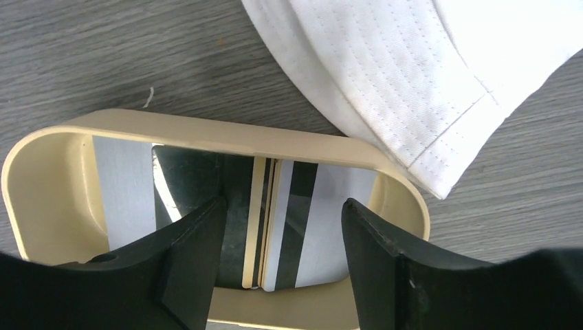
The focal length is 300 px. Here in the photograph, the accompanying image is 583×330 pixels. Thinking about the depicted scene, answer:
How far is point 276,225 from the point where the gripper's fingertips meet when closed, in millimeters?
19

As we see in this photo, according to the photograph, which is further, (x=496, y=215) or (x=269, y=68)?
(x=496, y=215)

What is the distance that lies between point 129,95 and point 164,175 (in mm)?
46

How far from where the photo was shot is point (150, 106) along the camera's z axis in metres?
0.154

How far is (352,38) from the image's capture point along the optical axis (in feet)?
0.426

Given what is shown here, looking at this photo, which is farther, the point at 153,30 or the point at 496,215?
the point at 496,215

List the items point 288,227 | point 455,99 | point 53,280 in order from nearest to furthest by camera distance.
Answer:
point 53,280 → point 455,99 → point 288,227

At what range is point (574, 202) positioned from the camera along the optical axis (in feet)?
0.565

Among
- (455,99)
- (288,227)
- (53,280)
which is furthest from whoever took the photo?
(288,227)

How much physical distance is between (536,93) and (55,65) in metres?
0.241

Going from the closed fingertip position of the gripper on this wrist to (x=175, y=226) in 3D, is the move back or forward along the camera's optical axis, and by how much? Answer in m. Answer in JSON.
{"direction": "back", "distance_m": 0.046}

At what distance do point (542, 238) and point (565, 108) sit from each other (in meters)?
0.082

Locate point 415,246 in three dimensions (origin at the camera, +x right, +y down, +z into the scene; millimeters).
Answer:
(37, 22, 85)

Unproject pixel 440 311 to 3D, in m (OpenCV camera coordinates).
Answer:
(0.029, 0.028, 0.057)

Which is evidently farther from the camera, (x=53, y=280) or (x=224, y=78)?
(x=224, y=78)

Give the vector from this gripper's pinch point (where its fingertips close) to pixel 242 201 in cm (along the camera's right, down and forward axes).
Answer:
(-2.1, -0.1, 0.6)

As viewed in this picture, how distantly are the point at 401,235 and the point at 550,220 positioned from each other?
14.8cm

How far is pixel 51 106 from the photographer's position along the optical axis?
0.155 meters

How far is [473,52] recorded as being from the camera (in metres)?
0.126

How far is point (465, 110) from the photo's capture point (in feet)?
0.453

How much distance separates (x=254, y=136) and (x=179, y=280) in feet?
0.226

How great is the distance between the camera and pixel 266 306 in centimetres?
16.9

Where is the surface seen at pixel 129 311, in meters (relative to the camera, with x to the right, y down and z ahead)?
(-0.033, 0.030, 0.061)

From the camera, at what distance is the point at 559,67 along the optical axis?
143mm

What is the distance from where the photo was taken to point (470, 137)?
14.0cm

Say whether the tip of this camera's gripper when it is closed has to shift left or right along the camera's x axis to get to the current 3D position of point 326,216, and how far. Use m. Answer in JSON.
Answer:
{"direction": "right", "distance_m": 0.024}

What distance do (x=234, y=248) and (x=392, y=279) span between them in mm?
106
